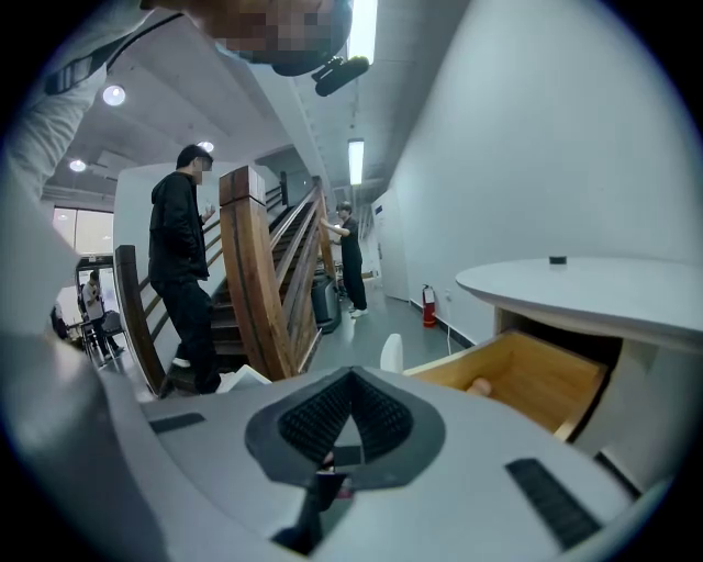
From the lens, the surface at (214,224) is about 183 centimetres away.
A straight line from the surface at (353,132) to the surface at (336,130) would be 22 centimetres long.
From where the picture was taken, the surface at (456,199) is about 104 centimetres away.
